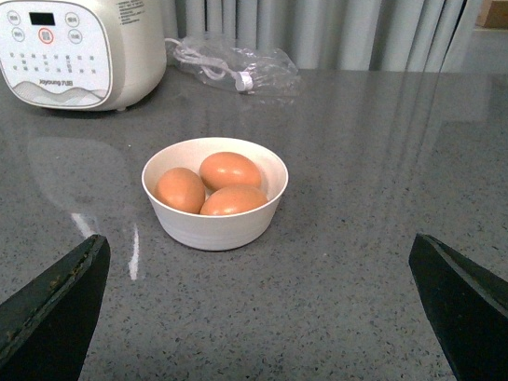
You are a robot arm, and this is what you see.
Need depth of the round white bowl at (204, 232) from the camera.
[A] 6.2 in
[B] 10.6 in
B
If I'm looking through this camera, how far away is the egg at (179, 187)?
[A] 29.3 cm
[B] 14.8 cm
A
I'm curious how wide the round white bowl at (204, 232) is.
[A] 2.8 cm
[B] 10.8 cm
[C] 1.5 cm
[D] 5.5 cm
B
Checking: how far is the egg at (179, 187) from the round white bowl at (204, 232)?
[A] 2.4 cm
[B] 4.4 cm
B
